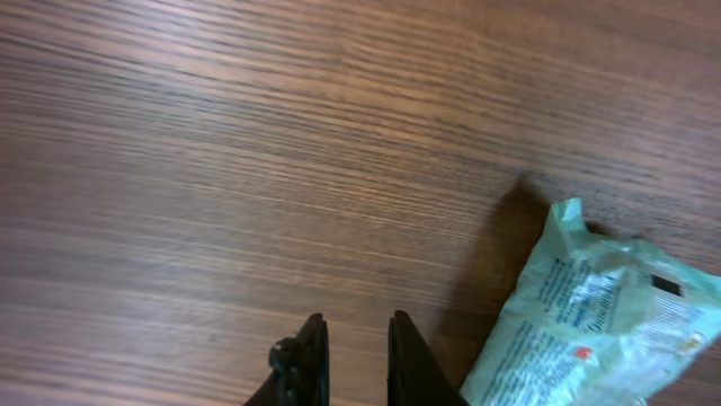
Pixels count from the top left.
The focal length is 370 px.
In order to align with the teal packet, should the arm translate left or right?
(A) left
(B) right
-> B
